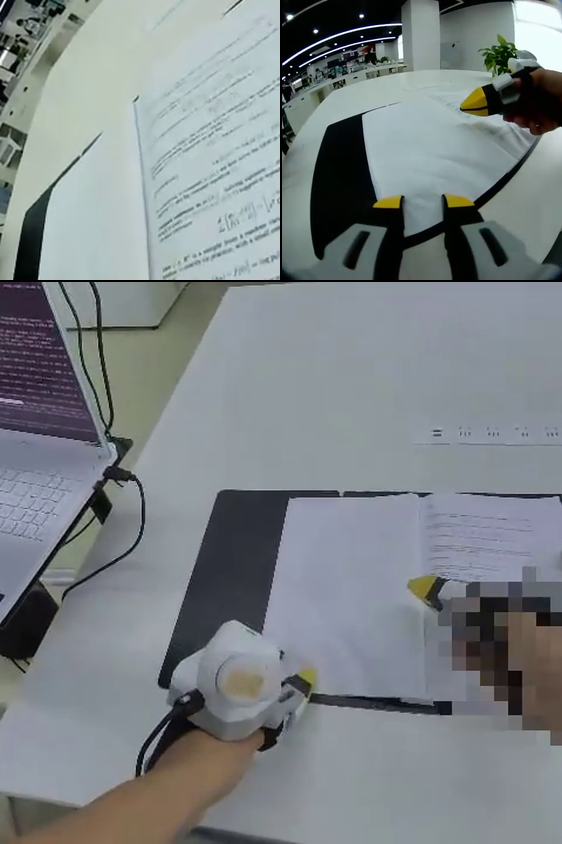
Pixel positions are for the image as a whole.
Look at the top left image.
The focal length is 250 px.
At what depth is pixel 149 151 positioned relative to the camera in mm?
186

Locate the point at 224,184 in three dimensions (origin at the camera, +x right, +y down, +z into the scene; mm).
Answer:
(44, 21, 123)

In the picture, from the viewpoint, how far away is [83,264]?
18.6cm

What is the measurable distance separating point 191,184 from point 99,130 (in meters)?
0.181

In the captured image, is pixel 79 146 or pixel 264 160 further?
pixel 79 146

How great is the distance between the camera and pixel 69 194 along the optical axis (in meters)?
0.276

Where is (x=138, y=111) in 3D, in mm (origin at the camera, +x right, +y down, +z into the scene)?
(-1, -25, 227)

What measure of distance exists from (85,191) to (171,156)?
11.8 cm

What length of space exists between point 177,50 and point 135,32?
0.153 metres

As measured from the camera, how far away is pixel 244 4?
0.579 ft

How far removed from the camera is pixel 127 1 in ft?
1.661

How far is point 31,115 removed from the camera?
8.211ft

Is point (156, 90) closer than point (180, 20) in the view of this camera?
Yes

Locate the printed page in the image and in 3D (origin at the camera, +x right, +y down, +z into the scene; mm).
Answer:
(264, 200), at (57, 24, 102)

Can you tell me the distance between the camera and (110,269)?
0.157 meters

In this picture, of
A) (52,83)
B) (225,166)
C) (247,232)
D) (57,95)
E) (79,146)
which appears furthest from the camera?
(52,83)

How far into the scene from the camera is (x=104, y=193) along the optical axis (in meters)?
0.211

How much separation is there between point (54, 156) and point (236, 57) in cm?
32.7
